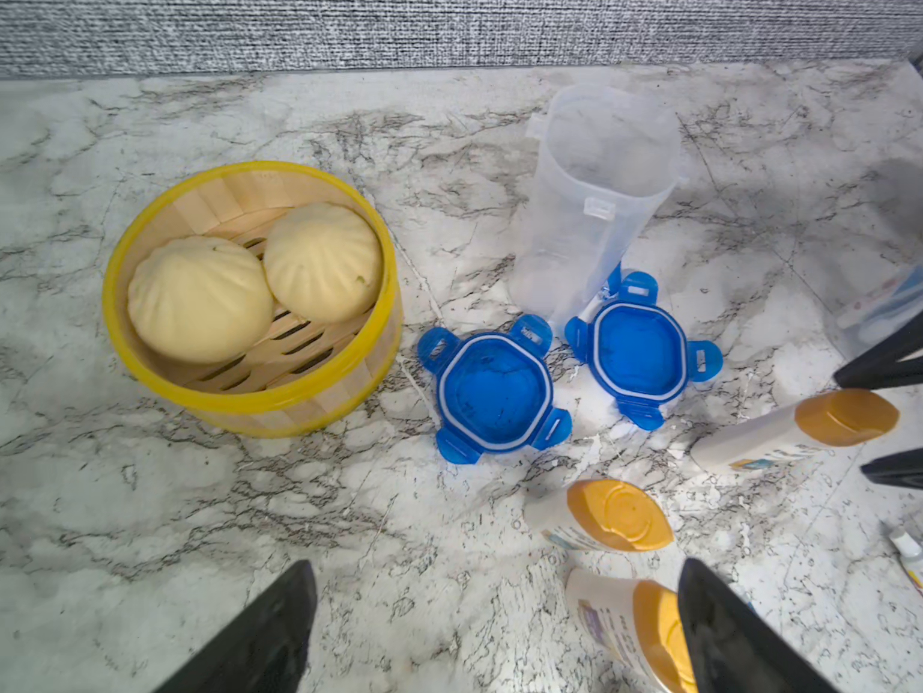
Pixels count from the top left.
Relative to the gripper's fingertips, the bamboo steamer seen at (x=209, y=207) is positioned 7.4 inches left, 1.8 inches up and 8.6 inches forward.
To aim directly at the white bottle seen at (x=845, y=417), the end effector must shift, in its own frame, down.
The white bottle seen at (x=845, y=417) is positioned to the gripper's right.
